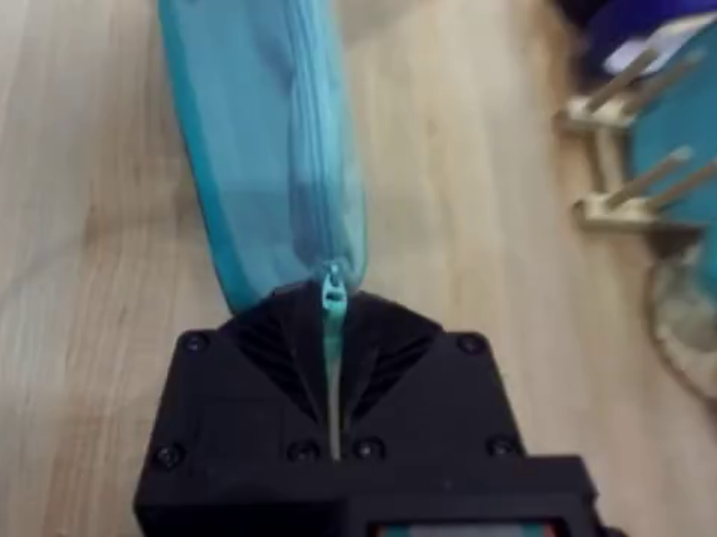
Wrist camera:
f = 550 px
In this image, the depth of point x=619, y=202 is roughly 325 mm.
Seen from the camera, point x=643, y=321 lies at a depth of 332 mm.
In camera coordinates, point x=587, y=431 has a depth of 299 mm.
